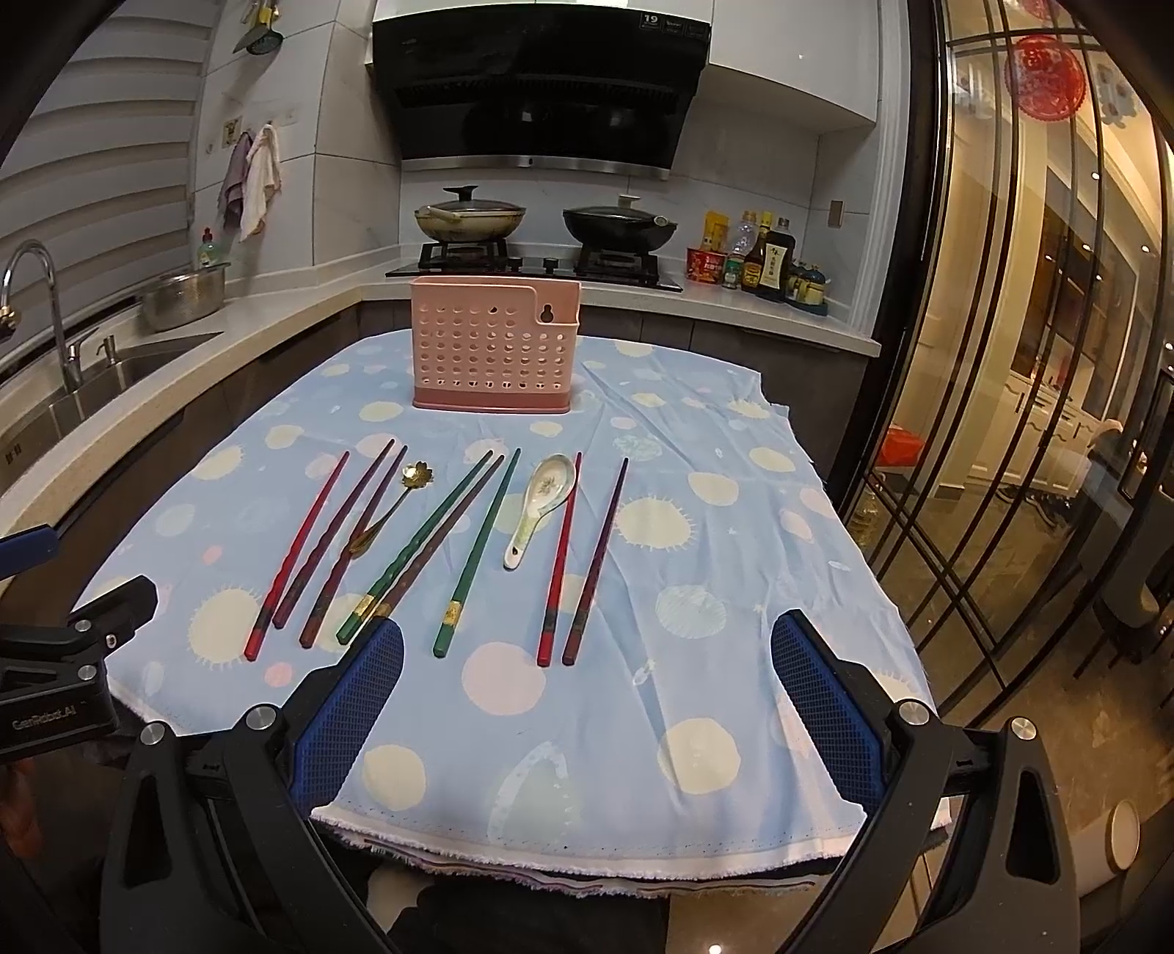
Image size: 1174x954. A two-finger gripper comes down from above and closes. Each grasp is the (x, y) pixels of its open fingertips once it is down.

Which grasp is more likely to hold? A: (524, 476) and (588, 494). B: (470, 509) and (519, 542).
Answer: A

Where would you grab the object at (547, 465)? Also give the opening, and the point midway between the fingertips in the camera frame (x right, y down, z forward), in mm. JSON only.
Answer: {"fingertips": [[523, 474], [574, 500]], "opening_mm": 54, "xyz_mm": [-34, -6, 377]}

